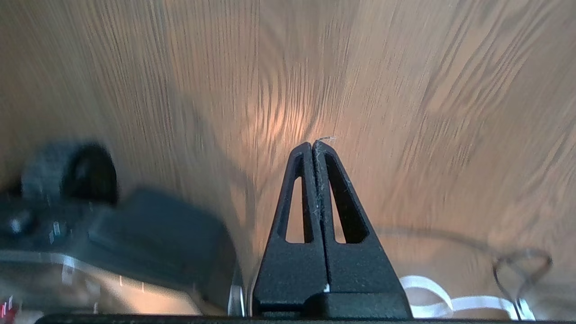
Q: Tell me the distance between the camera and point (15, 128). [metres]
A: 0.479
Q: Looking at this photo, would you say point (483, 304) is nearer to the camera than point (68, 272)? Write 1 for yes and 0 for no.
A: 0
Q: Tell me the distance between point (126, 168) and point (258, 38). [metres]
A: 0.339
